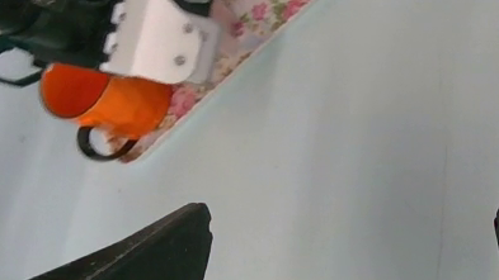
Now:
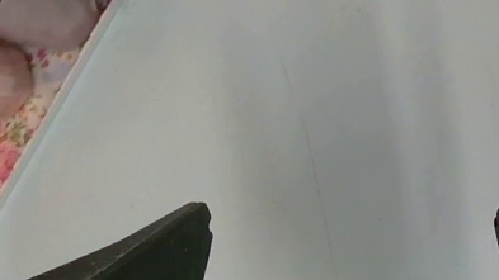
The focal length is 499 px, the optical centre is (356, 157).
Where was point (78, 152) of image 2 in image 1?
[246, 110]
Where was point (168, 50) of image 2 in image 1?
[346, 48]
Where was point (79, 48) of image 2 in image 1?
[272, 28]
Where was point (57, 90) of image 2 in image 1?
[245, 57]
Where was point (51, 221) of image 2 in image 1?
[206, 159]
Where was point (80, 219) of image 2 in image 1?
[231, 165]
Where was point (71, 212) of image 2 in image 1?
[226, 157]
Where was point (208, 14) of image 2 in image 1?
[389, 28]
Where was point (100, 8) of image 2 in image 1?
[302, 1]
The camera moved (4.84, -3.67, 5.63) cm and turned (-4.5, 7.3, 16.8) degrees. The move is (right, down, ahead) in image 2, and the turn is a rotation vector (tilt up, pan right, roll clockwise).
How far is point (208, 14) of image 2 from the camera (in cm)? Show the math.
Same point in image 1: (389, 28)
Lens distortion: small
Corrected for the turn = (389, 28) rotated by (4.5, -7.3, -16.8) degrees = (281, -10)
Disparity in x = 281 - 208 = 73 px
Pixels from centre = 281 - 356 = -75 px
Depth = (focal length × move right - pixels from centre × move ahead) / disparity = (499 × 4.84 - (-75) × 5.63) / 73 = (2415.16 - (-422.25)) / 73 = 2837.41 / 73 = 38.9 cm
